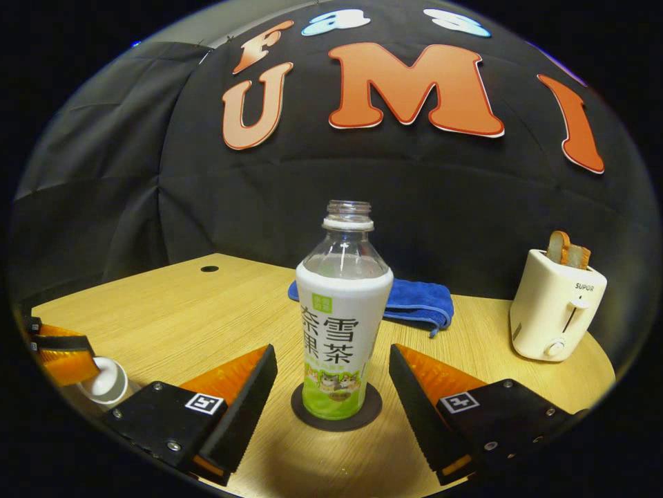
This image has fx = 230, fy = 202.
The range from the camera to the blue towel at (419, 301) is 34.7 cm.
When the bottle at (343, 325) and the dark coaster at (370, 409) are compared by distance to the camera, the closer is the bottle.
Along the camera's viewing axis, the desk at (191, 303) is 39.1 cm out.
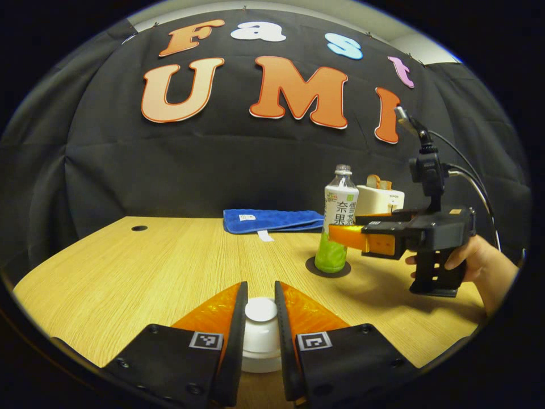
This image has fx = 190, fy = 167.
The range from the camera to the white lid at (260, 335) is 8.3 cm.
When the spot at (293, 245) and the spot at (336, 280) are compared by distance to the camera, the closer is the spot at (336, 280).
Along the camera's viewing axis, the spot at (158, 290) is 22.1 cm out.
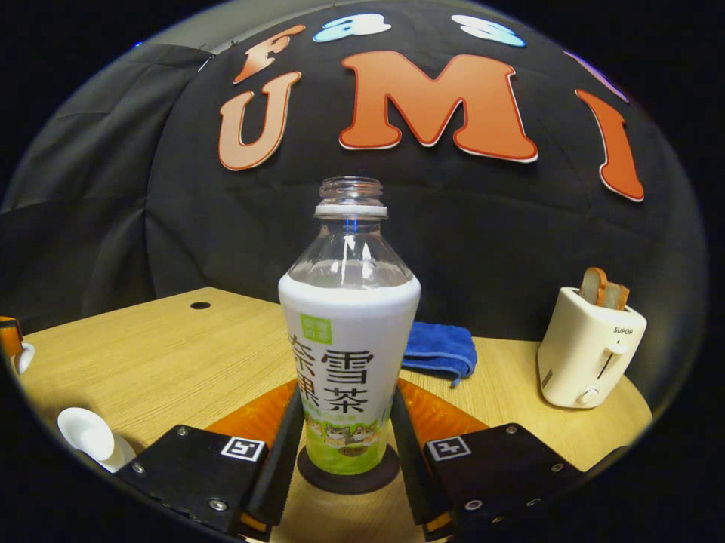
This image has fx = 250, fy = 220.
The range from the camera to the folded blue towel at (439, 348) is 33.6 cm.
When the spot at (504, 316) and the spot at (539, 179) are compared by distance to the camera, the closer is the spot at (539, 179).
Along the camera's viewing axis, the spot at (488, 381) is 30.5 cm out.
